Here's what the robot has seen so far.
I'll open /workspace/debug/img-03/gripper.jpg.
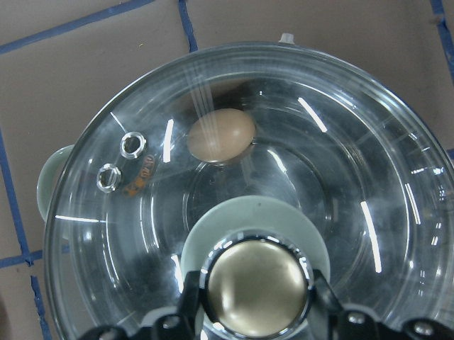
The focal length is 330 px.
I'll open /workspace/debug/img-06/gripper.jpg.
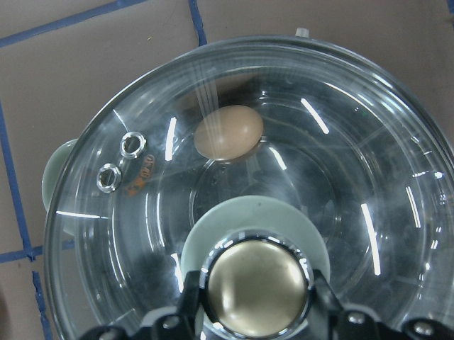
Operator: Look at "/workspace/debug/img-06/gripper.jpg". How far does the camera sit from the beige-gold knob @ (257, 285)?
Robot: Approximately 136mm.
